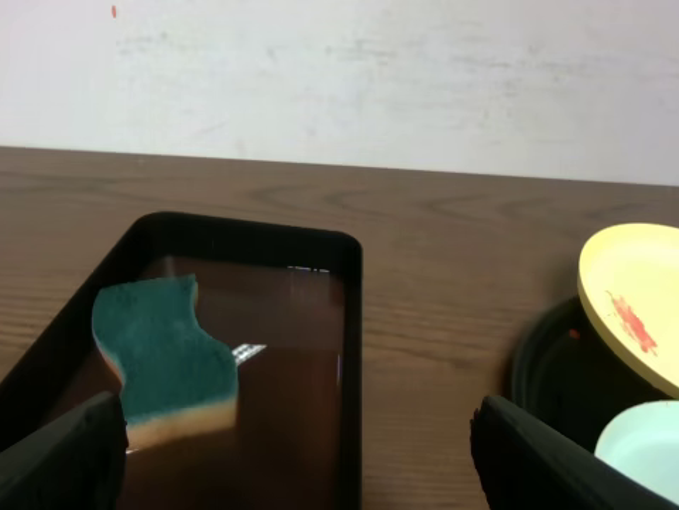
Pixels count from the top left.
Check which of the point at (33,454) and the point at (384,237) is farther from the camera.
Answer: The point at (384,237)
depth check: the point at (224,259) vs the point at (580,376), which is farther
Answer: The point at (224,259)
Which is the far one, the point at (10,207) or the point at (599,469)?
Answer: The point at (10,207)
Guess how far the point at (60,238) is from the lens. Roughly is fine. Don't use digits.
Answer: Forty centimetres
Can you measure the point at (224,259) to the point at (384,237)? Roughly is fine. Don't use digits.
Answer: Seventeen centimetres
